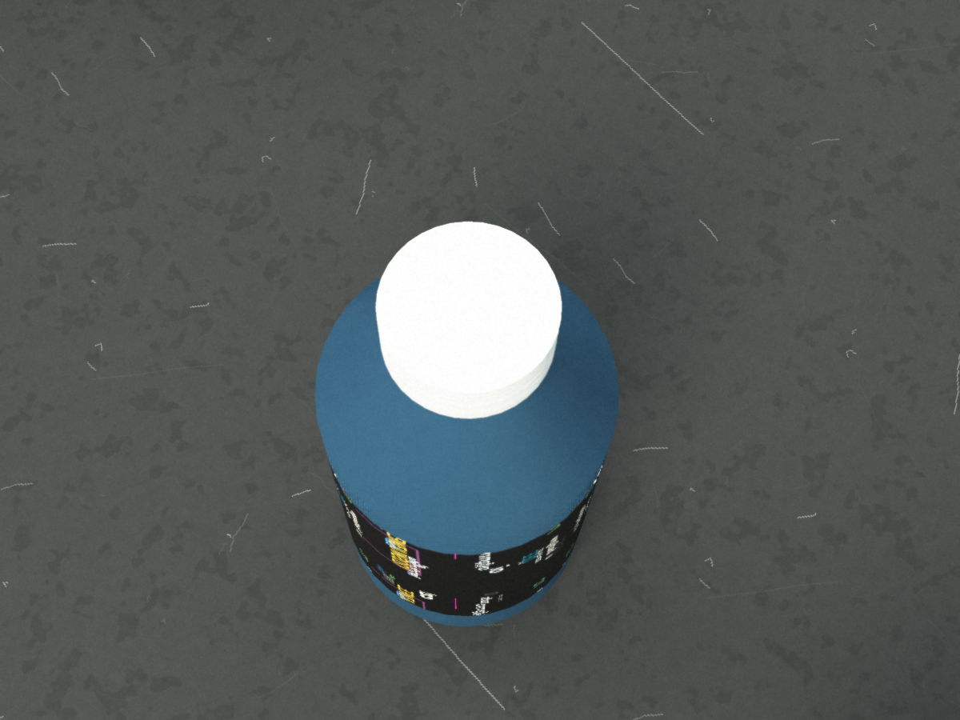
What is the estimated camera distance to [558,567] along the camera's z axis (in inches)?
12.79

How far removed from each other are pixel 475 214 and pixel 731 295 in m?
0.073

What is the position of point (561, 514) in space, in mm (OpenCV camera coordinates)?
(15, 29, 263)

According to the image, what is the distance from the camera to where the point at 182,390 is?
1.193ft

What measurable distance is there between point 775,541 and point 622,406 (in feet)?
0.170

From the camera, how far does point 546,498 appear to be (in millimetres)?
254

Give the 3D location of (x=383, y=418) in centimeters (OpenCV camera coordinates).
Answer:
(-1.7, 1.0, 24.4)

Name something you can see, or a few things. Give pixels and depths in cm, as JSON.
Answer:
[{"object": "bottle", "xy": [466, 423], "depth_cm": 23.7}]

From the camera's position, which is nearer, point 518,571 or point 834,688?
point 518,571

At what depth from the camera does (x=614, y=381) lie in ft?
0.866

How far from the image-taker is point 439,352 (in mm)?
223

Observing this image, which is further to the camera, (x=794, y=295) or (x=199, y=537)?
(x=794, y=295)

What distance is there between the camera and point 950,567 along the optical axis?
0.350 meters

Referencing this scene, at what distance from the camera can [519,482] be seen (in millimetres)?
248

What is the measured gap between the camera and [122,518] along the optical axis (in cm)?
35.2

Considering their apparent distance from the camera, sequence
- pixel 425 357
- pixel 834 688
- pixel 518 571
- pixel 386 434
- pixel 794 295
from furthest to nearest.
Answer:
pixel 794 295
pixel 834 688
pixel 518 571
pixel 386 434
pixel 425 357

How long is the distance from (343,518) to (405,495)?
0.105m
